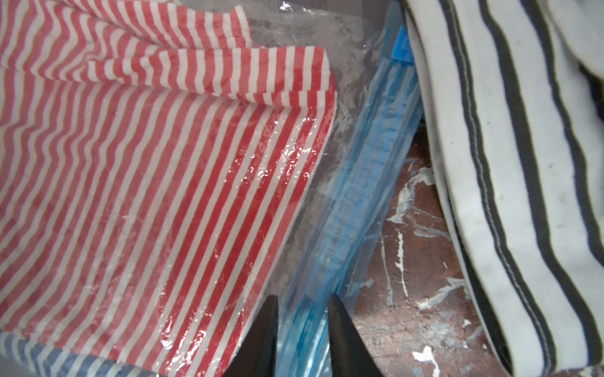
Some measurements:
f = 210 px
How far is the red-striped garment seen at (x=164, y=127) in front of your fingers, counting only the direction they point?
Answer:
0.051 metres
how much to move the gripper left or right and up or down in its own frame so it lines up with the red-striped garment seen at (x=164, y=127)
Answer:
left by 0.072 metres, up by 0.064 metres
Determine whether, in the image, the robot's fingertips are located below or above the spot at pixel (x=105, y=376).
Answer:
above
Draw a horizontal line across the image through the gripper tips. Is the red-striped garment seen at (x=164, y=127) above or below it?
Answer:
above
